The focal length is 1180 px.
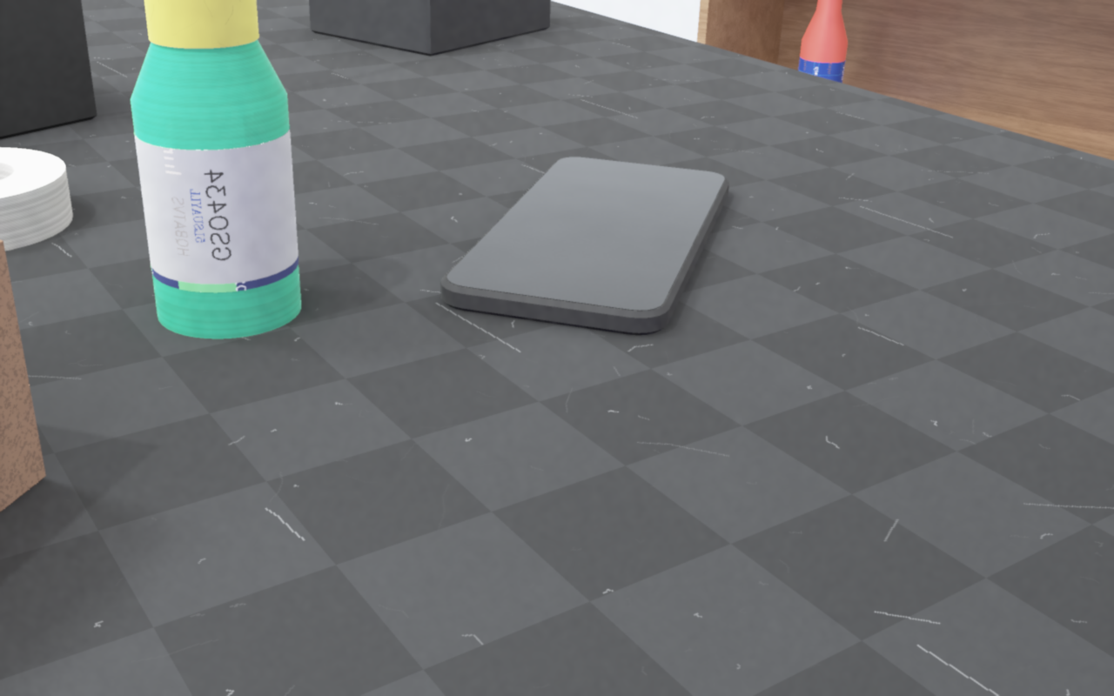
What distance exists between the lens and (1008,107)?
1.66 meters

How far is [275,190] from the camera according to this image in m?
0.34

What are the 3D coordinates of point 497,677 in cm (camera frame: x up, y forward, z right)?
(-6.2, 22.5, -1.1)

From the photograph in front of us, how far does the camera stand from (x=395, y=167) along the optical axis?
51.1 cm

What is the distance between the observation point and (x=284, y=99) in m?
0.34

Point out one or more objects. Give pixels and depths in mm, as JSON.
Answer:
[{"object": "bottle", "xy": [216, 172], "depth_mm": 331}]

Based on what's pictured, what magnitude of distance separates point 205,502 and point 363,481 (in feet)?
0.12

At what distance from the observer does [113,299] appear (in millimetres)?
376

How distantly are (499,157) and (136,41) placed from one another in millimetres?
320

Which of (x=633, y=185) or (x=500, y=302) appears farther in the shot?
(x=633, y=185)

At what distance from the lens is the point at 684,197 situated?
1.514 feet

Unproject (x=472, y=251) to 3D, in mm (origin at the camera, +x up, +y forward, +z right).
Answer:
(33, 401, -29)

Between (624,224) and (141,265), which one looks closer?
(141,265)

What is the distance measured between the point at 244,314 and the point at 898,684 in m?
0.21

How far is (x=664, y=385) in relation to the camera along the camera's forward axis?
0.34 m

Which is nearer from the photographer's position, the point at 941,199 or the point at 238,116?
the point at 238,116

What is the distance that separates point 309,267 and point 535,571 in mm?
187

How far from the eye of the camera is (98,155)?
0.51 metres
